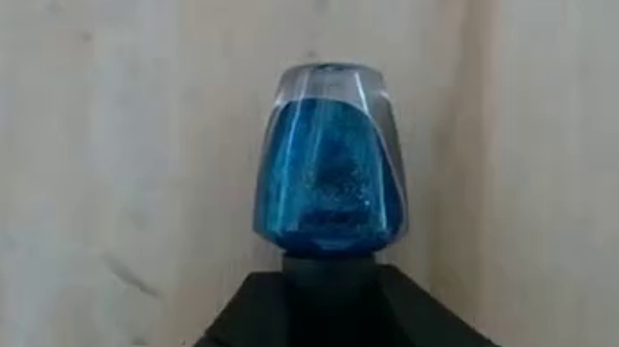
is the camera less than 70 mm away from the surface at (18, 274)
a. No
b. Yes
Answer: a. No
For this image, determine the depth of the blue nail polish bottle at (328, 177).
a. 136 mm
b. 213 mm
c. 332 mm
d. 87 mm
Answer: d. 87 mm
Kindly provide the distance between the surface at (18, 274) and the blue nail polish bottle at (328, 177).
a. 91 mm
b. 56 mm
Answer: b. 56 mm
distance camera the surface at (157, 240)
a. 97 mm
b. 44 mm
Answer: a. 97 mm
The surface at (322, 148) — depth?
a. 88 mm
b. 44 mm
c. 22 mm
d. 11 mm
Answer: a. 88 mm
